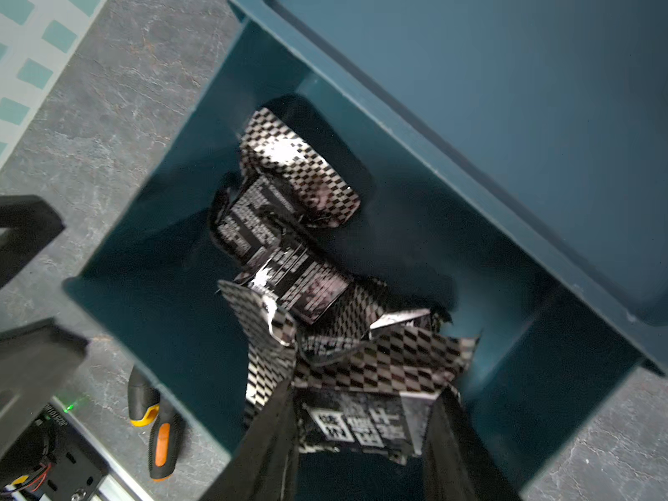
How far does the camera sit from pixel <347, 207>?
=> Around 15.2cm
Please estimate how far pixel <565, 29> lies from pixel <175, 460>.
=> Around 45.2cm
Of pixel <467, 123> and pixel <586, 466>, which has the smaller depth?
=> Pixel <467, 123>
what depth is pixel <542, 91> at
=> Around 8.5cm
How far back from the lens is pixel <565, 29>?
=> Around 8.4cm
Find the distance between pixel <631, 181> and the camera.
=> Around 8.0cm
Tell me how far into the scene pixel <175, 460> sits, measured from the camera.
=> Around 33.2cm
